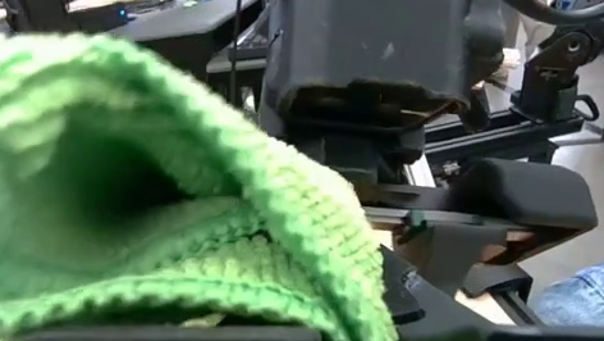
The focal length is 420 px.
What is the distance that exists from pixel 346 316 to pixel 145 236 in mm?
32

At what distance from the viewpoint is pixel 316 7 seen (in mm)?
111

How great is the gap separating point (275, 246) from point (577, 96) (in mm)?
625

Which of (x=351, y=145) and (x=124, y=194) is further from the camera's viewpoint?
(x=351, y=145)

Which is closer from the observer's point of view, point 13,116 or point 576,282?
point 13,116

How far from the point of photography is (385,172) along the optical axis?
159 millimetres

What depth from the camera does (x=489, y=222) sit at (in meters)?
0.15

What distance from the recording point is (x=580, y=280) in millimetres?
594

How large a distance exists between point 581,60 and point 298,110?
0.52m

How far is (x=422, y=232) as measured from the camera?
143 mm

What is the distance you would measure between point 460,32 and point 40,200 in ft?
0.36

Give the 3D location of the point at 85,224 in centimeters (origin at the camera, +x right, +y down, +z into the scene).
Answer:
(-3.3, 0.8, 6.3)

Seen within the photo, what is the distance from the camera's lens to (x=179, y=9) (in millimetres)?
1087

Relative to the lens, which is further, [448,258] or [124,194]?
[448,258]

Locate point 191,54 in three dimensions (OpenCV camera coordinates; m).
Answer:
(-0.233, -0.243, 0.867)

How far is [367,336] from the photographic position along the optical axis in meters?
0.06

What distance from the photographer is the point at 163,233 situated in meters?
0.06

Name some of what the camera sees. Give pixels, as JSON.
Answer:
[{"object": "green towel", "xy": [213, 259]}]
